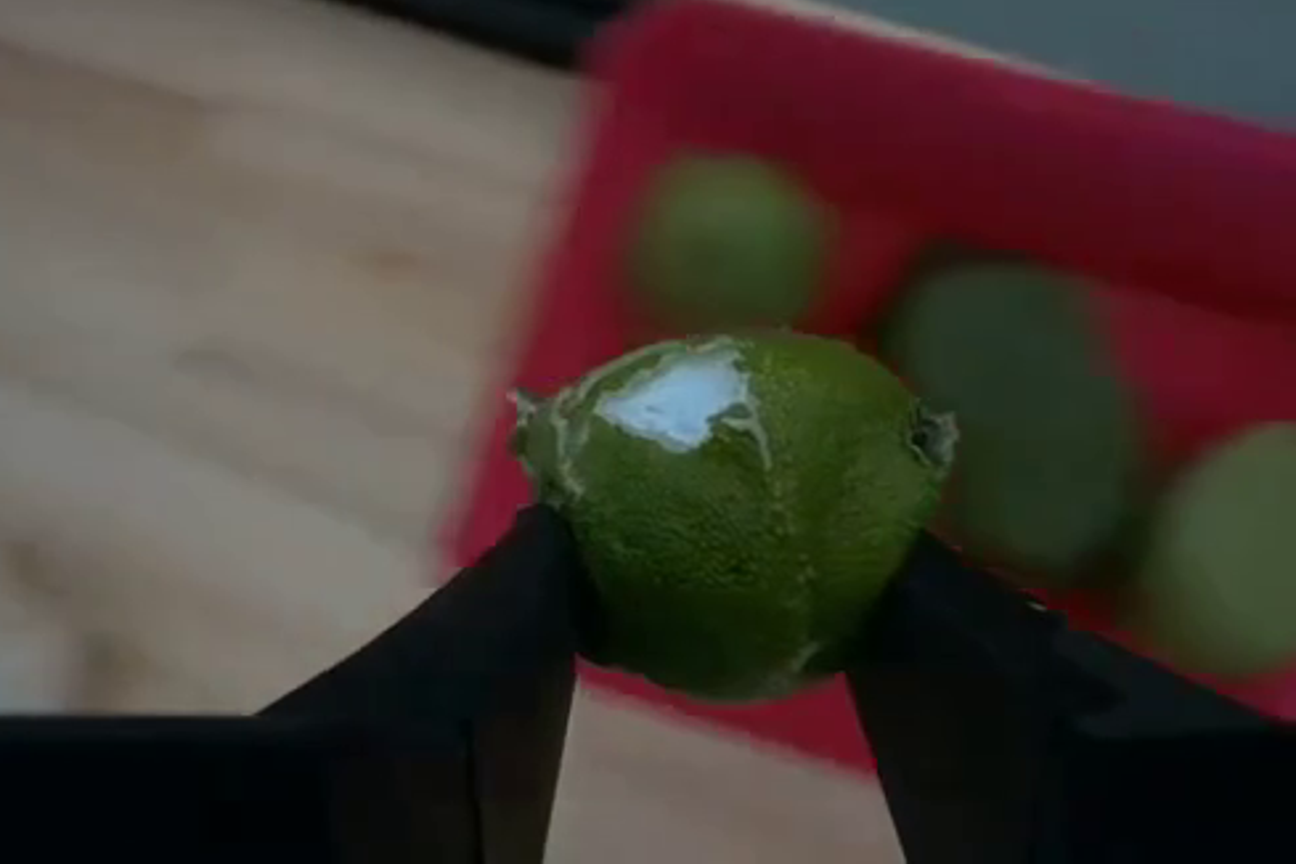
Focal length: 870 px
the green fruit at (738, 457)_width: 4.2 centimetres
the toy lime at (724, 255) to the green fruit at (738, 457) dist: 8.7 centimetres
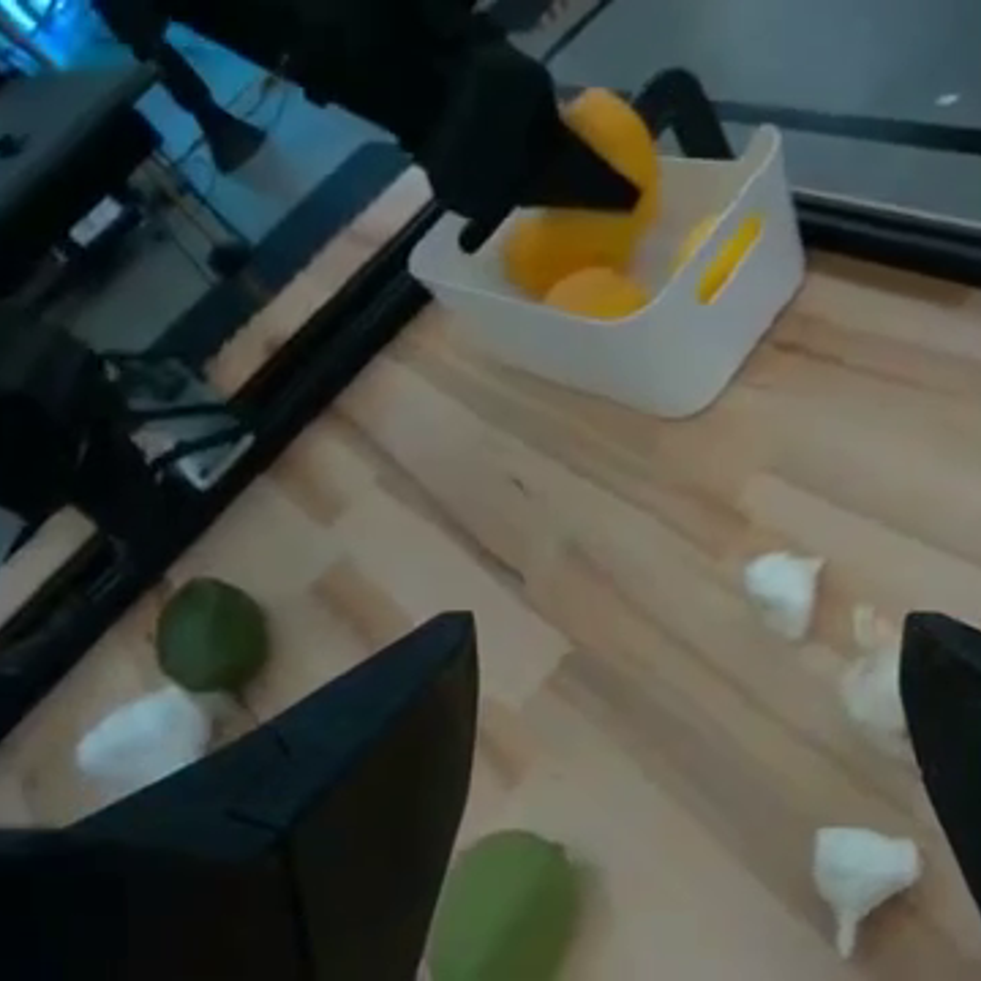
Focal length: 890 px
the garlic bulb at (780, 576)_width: 2.8 centimetres
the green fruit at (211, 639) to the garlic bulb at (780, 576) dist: 30.2 centimetres
